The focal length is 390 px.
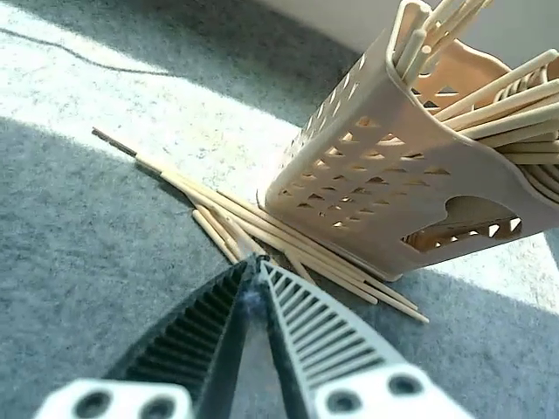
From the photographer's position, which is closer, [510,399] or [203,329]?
[203,329]

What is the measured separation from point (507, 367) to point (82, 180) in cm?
38.4

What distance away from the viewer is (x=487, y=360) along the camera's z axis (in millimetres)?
349

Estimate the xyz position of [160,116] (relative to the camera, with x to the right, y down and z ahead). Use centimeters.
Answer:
(-9.2, -7.1, 30.3)

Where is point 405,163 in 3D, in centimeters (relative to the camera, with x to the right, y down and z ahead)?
(7.0, -2.5, 21.8)

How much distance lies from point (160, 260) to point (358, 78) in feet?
0.545

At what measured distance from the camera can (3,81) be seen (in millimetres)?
261

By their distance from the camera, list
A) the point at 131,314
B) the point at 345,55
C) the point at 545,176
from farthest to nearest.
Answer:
1. the point at 345,55
2. the point at 131,314
3. the point at 545,176

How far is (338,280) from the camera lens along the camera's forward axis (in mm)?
308

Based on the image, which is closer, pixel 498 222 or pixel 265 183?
pixel 498 222

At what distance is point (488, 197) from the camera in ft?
0.713

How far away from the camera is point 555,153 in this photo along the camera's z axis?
7.06 inches

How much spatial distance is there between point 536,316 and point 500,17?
302mm

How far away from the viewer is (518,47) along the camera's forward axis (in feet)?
1.370

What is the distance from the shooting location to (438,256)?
28.4 cm

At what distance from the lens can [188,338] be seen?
9.6cm

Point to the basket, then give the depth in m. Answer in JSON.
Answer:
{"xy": [376, 183], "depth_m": 0.240}

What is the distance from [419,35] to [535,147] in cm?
7.8
